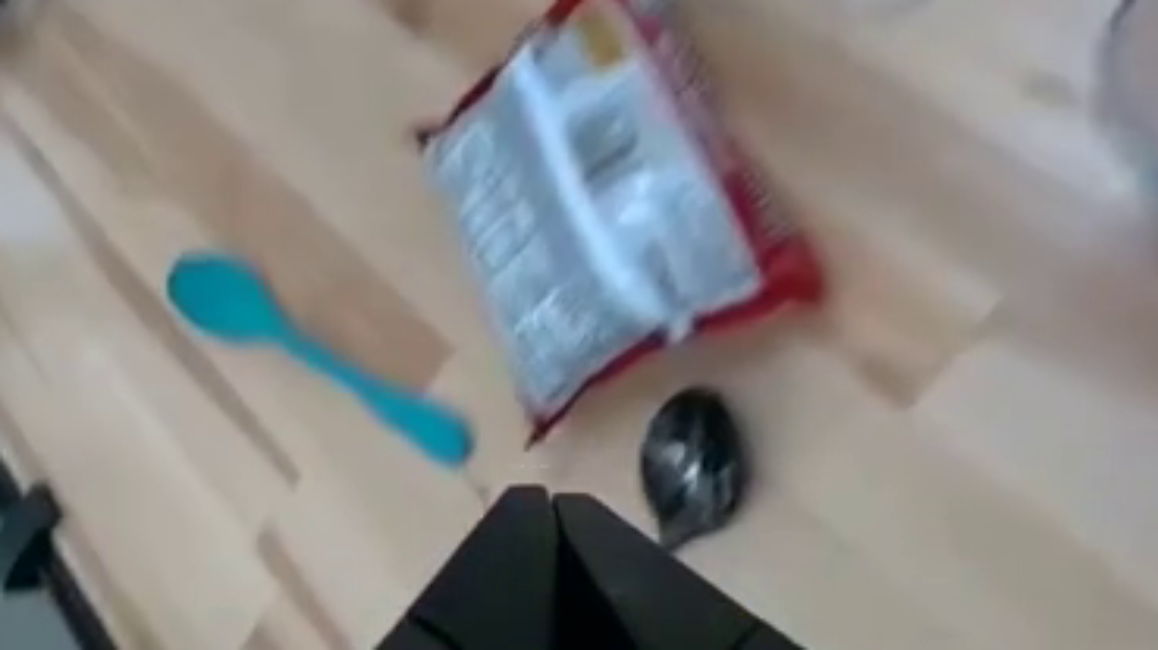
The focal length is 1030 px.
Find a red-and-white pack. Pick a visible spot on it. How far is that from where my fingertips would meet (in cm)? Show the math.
Where the fingertips would meet: at (559, 535), depth ≈ 10.9 cm
Red-and-white pack: at (635, 246), depth ≈ 33.1 cm
Ahead = object depth - fingertip depth = 33.1 - 10.9 = 22.2 cm
Right of the fingertips ≈ 4.6 cm
Down from the fingertips ≈ -5.6 cm
Total distance = sqrt(ahead^2 + right^2 + down^2) = sqrt(22.2^2 + 4.6^2 + (-5.6)^2) = 23.4 cm
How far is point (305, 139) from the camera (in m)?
0.470
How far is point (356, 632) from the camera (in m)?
0.423
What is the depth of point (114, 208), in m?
0.540
